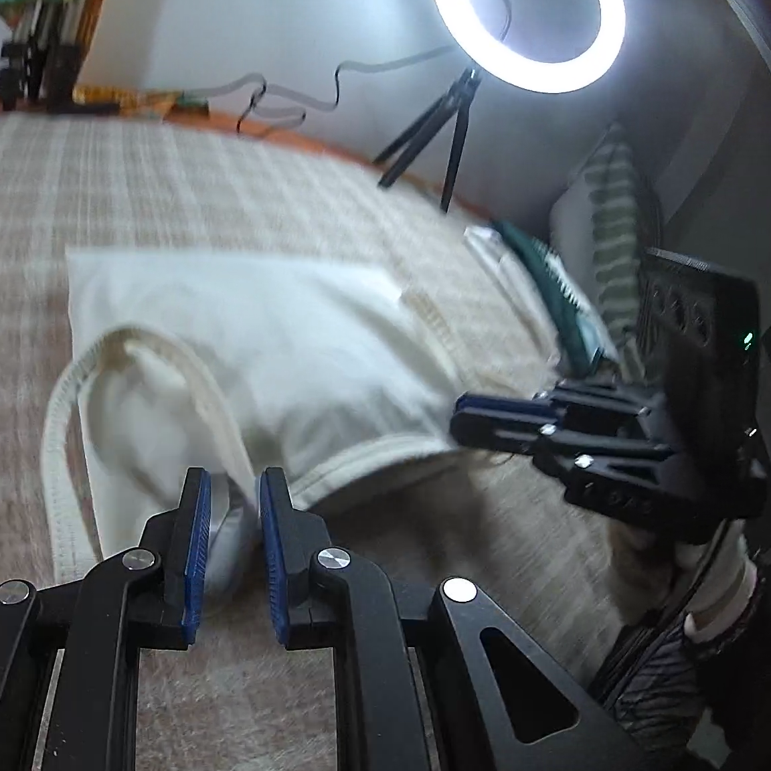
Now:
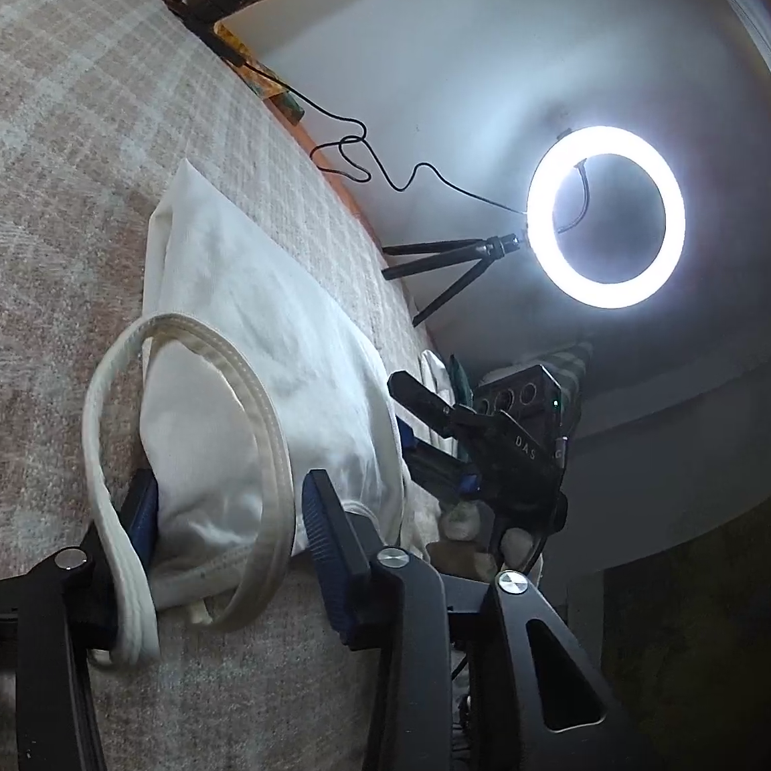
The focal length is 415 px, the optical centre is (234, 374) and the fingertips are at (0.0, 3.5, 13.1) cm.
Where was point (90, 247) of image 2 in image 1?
[27, 366]
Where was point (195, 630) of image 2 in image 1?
[242, 632]
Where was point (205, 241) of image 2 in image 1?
[95, 308]
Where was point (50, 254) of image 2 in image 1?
out of view
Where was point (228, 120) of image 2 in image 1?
[125, 169]
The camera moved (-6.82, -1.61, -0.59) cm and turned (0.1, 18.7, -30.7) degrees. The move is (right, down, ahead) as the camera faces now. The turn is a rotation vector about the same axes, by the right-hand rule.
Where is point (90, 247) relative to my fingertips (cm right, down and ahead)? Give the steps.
In image 1: (27, 366)
Lens distortion: large, but it mostly cancels out here
With the camera's turn undone = (27, 366) rotated by (-0.1, -18.7, 30.7) degrees = (-130, 192)
Parallax in x = -130 - 90 = -220 px
Pixels from centre = -130 - 234 = -364 px
Depth = (focal length * move right - pixels from centre * move ahead) / parallax = (415 * (-6.82) - (-364) * (-0.59)) / (-220) = (-2830.3 - 214.76) / (-220) = -3045.06 / (-220) = 13.8 cm
Right of the camera ≈ -5.2 cm
Down from the camera ≈ -4.6 cm
From the fingertips = (right, down, depth) - fingertips = (-5.2, -4.6, 13.8) - (0.0, 3.5, 13.1) = (-5.2, -8.1, 0.7) cm
Would closing now pinch that exact spot? no
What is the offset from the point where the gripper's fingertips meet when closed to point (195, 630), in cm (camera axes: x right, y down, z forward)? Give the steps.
In image 1: (242, 632)
Lens distortion: large, but it mostly cancels out here
With the camera's turn undone = (242, 632) rotated by (-0.1, -18.7, 30.7) degrees = (-43, 587)
Parallax in x = -43 - 195 = -238 px
Pixels from centre = -43 - 234 = -277 px
Depth = (focal length * move right - pixels from centre * move ahead) / parallax = (415 * (-6.82) - (-277) * (-0.59)) / (-238) = (-2830.3 - 163.43) / (-238) = -2993.73 / (-238) = 12.6 cm
Right of the camera ≈ -1.4 cm
Down from the camera ≈ 9.1 cm
From the fingertips = (right, down, depth) - fingertips = (-1.4, 9.1, 12.6) - (0.0, 3.5, 13.1) = (-1.4, 5.6, -0.5) cm
Would closing now pinch that exact spot? no
